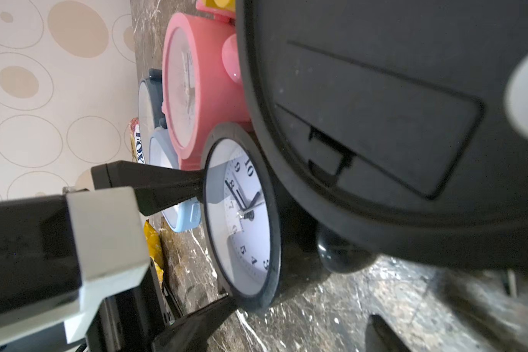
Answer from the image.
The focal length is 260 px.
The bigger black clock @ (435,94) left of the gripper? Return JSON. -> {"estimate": false}
